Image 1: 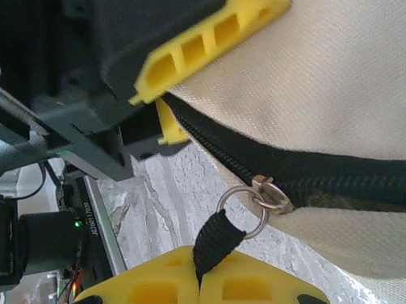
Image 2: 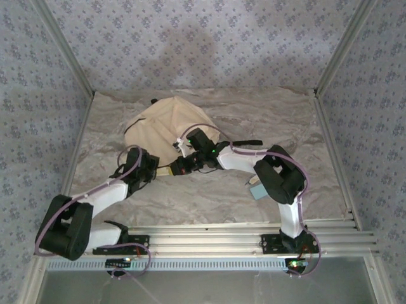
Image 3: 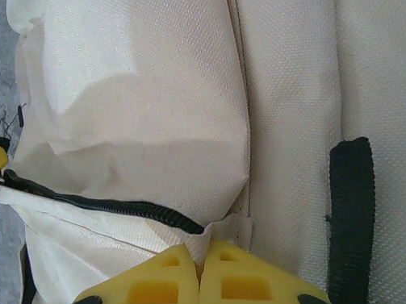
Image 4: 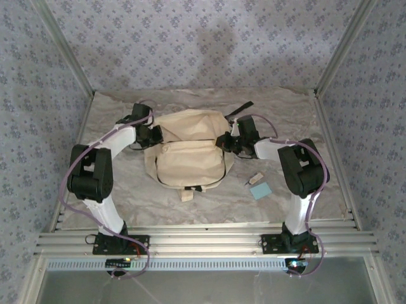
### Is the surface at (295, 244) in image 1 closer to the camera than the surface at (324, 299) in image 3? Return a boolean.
False

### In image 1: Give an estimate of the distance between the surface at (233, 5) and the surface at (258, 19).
Approx. 14mm.

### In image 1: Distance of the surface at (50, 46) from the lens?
Approx. 84mm.

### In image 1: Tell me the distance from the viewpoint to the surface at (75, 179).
Approx. 380mm.

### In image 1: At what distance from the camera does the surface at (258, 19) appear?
Approx. 91mm.

